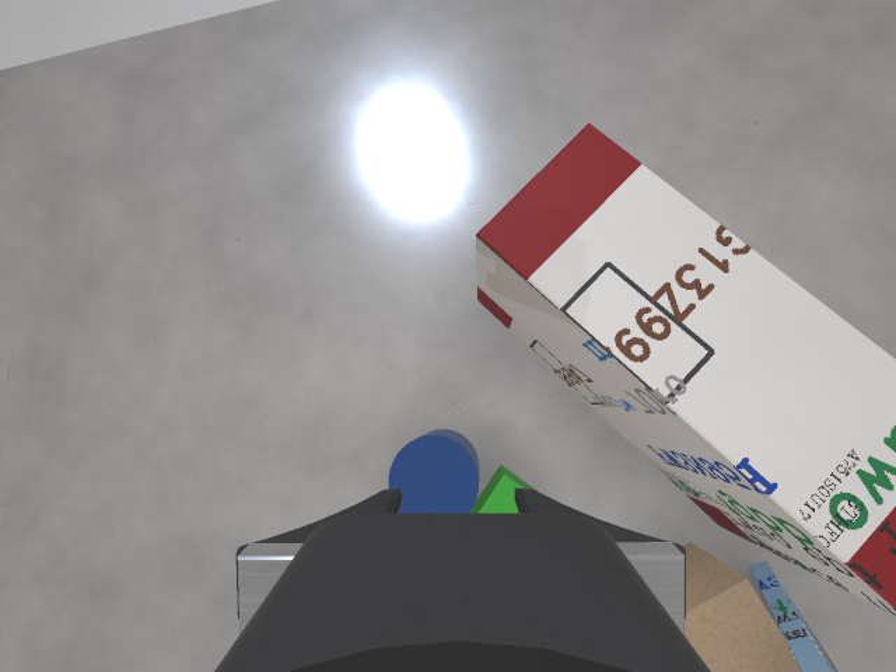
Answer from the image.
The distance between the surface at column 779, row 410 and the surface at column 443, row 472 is 13 cm.
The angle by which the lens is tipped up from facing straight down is 11 degrees.
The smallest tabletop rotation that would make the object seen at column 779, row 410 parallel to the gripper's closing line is 46 degrees.
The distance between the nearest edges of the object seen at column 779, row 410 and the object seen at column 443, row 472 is 6 cm.
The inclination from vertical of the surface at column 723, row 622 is 90 degrees.
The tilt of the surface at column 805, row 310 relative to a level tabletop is 0 degrees.
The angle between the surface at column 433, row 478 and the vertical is 90 degrees.
